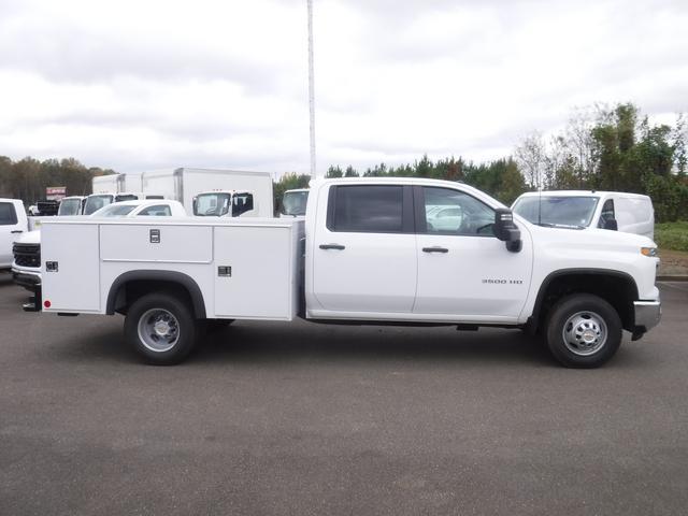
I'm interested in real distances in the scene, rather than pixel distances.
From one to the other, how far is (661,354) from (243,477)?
5.52m

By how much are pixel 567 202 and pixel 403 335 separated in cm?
511

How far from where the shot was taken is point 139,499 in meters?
3.91

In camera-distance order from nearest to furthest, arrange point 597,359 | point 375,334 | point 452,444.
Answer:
1. point 452,444
2. point 597,359
3. point 375,334

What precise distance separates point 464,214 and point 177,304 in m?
3.19

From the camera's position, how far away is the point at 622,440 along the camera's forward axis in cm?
488

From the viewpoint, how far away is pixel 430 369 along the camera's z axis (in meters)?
6.93

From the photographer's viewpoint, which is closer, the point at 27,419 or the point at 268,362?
the point at 27,419

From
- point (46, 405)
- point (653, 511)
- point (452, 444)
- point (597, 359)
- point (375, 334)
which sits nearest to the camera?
point (653, 511)

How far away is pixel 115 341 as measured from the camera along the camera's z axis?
27.2ft

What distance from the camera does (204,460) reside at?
4.49m

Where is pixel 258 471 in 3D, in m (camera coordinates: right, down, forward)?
(-0.56, 1.40, 4.31)

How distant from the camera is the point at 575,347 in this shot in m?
6.92

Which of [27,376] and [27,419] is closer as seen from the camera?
[27,419]

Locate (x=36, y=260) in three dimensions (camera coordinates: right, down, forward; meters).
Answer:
(-4.82, 0.04, 10.27)

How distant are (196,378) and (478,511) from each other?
11.8 feet

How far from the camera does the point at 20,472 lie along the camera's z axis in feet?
14.1

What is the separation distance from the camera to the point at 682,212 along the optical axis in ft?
68.4

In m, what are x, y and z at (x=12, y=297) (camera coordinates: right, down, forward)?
(-6.23, 0.74, 12.32)

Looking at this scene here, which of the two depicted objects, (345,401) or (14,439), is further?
(345,401)

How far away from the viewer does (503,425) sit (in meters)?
5.20

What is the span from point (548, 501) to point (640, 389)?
9.19ft

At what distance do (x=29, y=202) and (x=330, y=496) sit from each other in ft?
279
